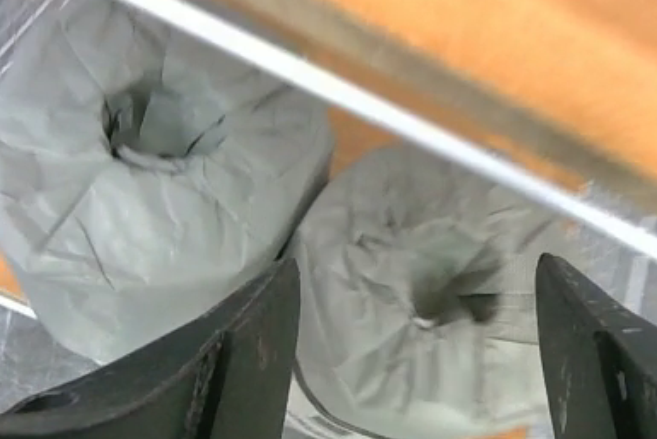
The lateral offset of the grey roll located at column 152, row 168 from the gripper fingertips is 8.1 centimetres left.
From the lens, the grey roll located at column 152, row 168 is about 20.1 centimetres away.
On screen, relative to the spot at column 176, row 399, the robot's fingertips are higher.
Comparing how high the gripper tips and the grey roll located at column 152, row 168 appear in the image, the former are lower.
